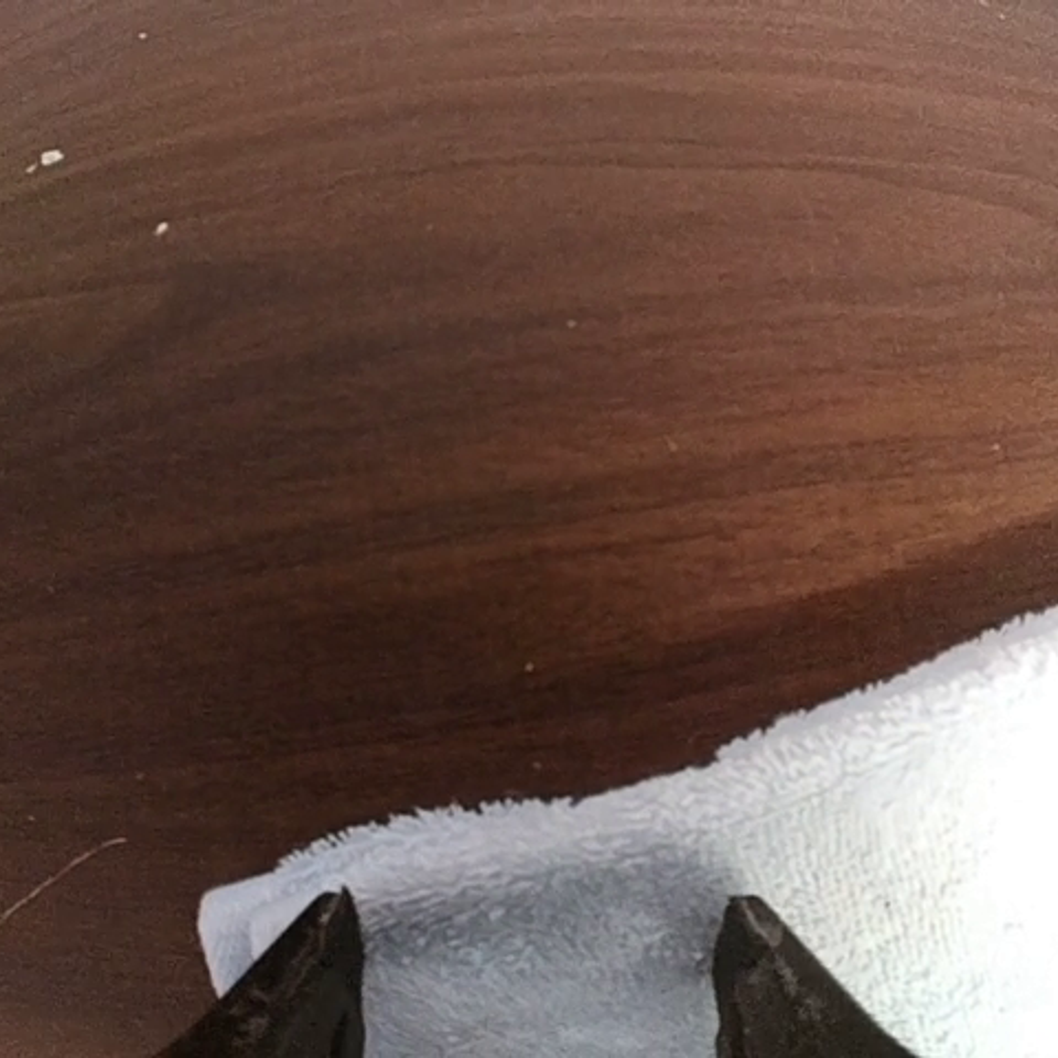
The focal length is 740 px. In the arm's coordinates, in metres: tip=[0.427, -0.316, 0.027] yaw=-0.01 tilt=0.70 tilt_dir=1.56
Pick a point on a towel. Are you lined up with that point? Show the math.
Towel: at (979, 832)
Spot straight below the gripper: (539, 923)
Offset right in the image ~ 0.068 m
Offset up in the image ~ 0.010 m
Image right, in the arm's axes = (cos(yaw), sin(yaw)) = (cos(-0.01), sin(-0.01)) = (1.000, -0.010)
Image up, in the arm's axes = (-sin(yaw), cos(yaw)) = (0.010, 1.000)
Move = offset right * image right + offset up * image up = 0.068 * (1.000, -0.010) + 0.010 * (0.010, 1.000) = (0.068, 0.009) m
Target = tip + move = (0.427, -0.316) + (0.068, 0.009) = (0.495, -0.307) m
Length of the move = sqrt(0.068**2 + 0.009**2) = 0.069 m
Lined up (within 0.02 m)? 0.069 >= 0.02, so no
